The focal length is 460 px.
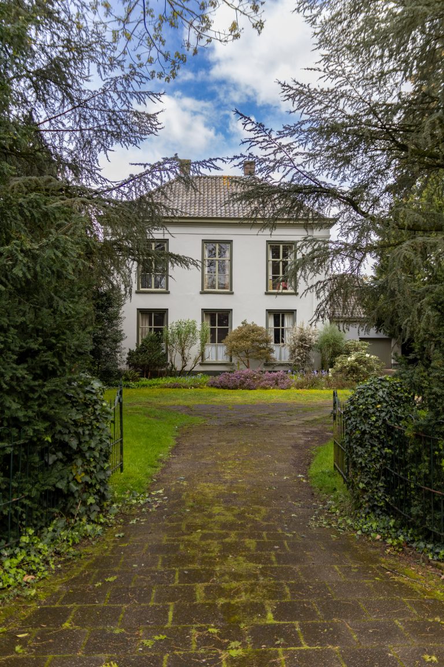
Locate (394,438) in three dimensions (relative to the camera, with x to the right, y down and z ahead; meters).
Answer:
(1.65, 1.01, 4.45)

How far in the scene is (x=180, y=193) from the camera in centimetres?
2314

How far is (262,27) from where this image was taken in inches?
206

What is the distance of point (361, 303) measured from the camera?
7.15 metres

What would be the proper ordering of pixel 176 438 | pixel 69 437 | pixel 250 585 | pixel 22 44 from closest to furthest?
pixel 250 585, pixel 69 437, pixel 22 44, pixel 176 438

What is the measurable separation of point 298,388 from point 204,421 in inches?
316

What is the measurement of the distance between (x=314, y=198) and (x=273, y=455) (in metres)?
4.20

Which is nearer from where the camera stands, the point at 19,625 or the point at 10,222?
the point at 19,625

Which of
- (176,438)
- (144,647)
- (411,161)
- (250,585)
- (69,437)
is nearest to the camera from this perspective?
(144,647)

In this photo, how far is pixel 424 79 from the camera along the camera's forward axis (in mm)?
5598

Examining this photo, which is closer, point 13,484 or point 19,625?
point 19,625

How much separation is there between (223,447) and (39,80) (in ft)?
22.1

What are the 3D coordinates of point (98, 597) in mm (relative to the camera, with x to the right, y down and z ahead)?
(-859, 1832, 3230)

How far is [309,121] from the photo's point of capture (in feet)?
21.4

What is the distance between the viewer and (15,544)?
3.71m

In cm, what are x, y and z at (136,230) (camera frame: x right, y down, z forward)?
(-148, -177, 803)

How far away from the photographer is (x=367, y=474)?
4.65 metres

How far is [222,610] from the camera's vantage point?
305cm

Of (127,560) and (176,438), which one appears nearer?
(127,560)

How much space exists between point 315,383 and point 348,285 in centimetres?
1134

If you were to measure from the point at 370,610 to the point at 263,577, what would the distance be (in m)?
0.80

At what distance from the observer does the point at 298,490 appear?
5910 mm

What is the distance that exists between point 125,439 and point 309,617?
18.1 ft
